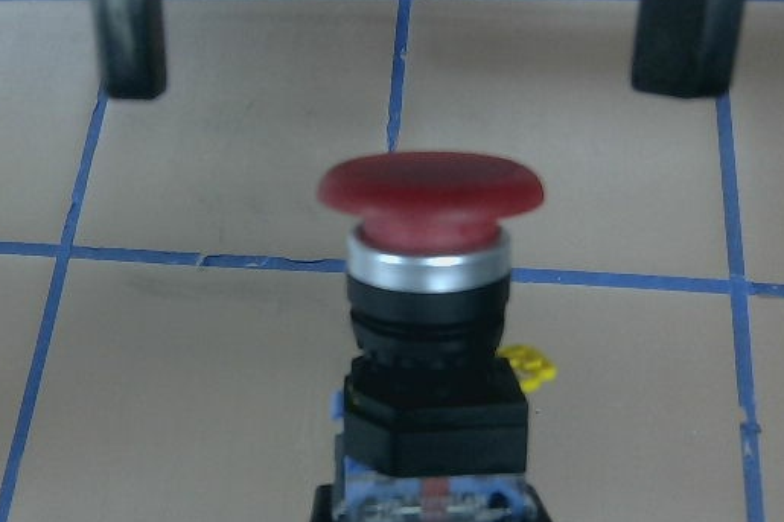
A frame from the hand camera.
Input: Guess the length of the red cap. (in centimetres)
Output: 3.9 centimeters.
